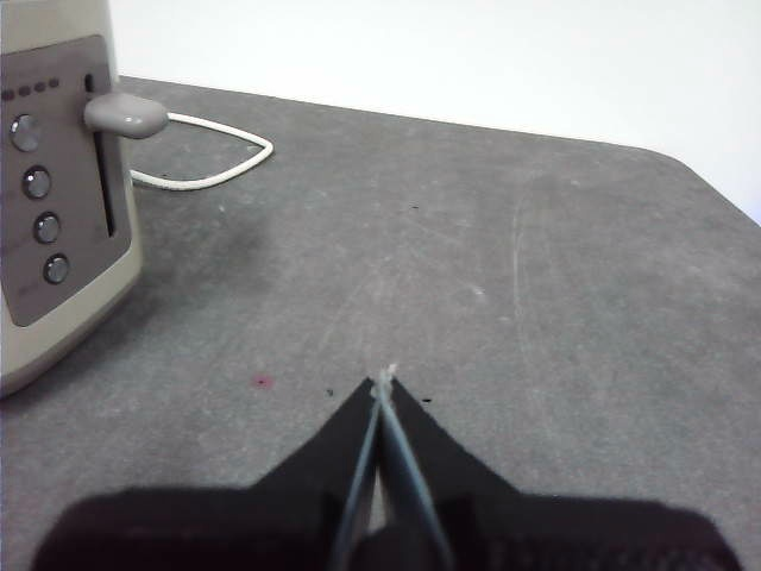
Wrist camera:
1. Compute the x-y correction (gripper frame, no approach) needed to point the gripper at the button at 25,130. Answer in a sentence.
Move the gripper 13.9cm to the left and 5.3cm up.
